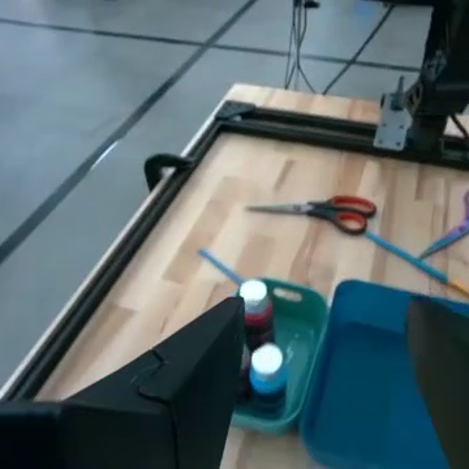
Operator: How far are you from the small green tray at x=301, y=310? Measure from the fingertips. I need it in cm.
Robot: 38.5 centimeters
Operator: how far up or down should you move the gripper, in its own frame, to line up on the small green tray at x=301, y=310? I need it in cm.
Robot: down by 19.0 centimeters
